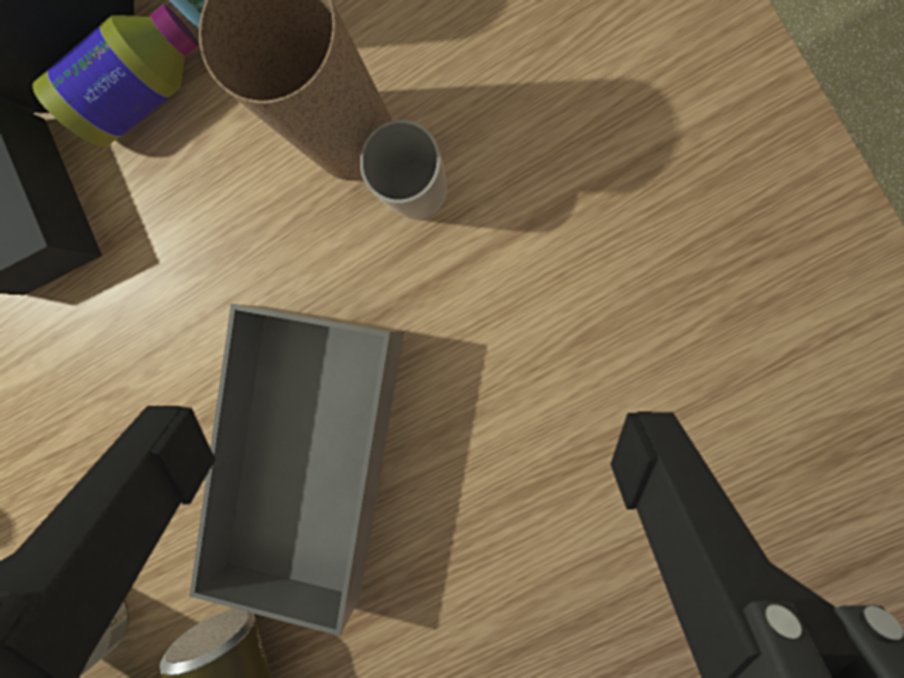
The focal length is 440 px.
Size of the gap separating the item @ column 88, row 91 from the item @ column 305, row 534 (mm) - 174 mm
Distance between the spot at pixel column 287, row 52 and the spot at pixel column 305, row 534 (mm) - 354 mm
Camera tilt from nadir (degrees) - 7 degrees
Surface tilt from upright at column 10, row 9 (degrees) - 0 degrees
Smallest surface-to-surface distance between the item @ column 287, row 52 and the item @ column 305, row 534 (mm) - 109 mm
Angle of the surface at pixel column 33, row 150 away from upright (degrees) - 0 degrees
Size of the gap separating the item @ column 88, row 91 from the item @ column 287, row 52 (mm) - 97 mm
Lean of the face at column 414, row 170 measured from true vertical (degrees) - 89 degrees
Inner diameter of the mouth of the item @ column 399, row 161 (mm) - 49 mm
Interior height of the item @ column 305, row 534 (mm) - 41 mm
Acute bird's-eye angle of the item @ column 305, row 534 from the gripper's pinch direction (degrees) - 81 degrees
